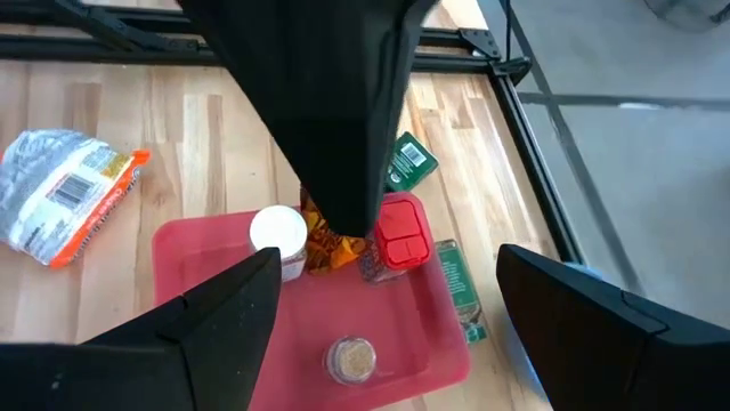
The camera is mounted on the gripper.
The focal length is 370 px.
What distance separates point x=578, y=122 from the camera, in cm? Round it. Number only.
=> 192
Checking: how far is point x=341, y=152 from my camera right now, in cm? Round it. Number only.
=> 9
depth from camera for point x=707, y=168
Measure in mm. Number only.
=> 2013
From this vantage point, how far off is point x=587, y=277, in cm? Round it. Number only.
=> 8
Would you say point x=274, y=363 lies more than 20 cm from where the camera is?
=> Yes.
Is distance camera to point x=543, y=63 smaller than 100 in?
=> Yes.
